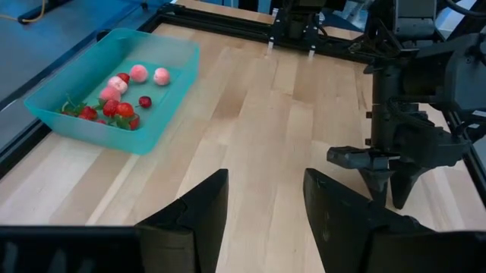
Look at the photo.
sideways move to the fruit located at (144,101) - 19 cm to the left
sideways move to the strawberry located at (110,105) - 24 cm to the left
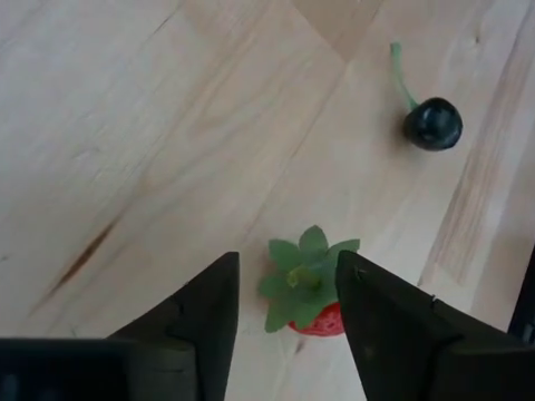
sideways move to the red strawberry - 2 cm to the right
